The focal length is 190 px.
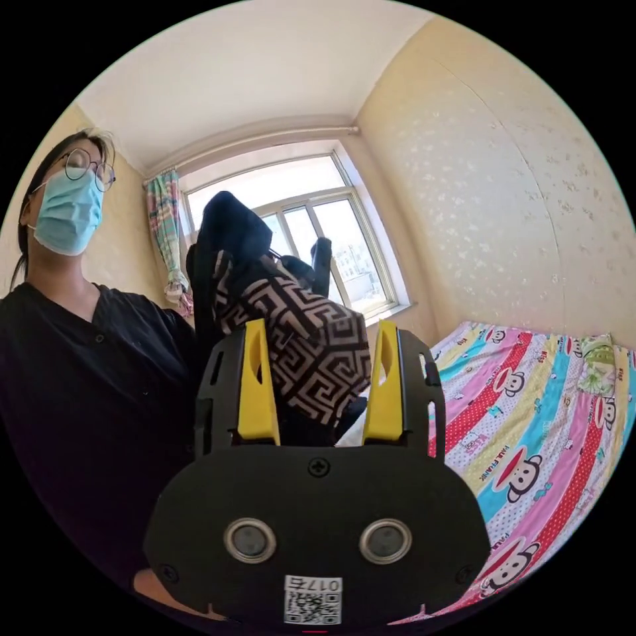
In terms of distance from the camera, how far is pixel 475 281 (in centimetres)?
114.4

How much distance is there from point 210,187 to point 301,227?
41.39 inches

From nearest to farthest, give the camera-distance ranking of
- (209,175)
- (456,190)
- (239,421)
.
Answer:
(239,421), (456,190), (209,175)

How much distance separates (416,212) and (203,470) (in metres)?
2.007

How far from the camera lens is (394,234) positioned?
1.591 metres

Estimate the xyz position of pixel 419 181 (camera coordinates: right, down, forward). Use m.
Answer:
(0.909, -1.272, 1.200)

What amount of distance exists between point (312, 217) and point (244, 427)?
1.867m

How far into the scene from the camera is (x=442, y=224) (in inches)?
48.21

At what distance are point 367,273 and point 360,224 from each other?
52.7cm

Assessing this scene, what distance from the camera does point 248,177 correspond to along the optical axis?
4.702 feet

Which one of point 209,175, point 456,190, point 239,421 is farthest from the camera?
point 209,175

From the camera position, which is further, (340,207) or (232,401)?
(340,207)

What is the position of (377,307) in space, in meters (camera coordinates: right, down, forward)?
(0.609, -0.181, 1.771)

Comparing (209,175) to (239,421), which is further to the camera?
(209,175)

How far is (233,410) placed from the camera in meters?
0.066

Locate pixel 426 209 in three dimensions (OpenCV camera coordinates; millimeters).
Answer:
(981, -1028, 1286)

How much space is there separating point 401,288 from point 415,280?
171mm

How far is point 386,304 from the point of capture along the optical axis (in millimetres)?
1776

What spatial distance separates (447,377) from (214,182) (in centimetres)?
251.0

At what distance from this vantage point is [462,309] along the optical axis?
1.347 metres

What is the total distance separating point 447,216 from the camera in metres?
1.139

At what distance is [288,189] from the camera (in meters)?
1.524
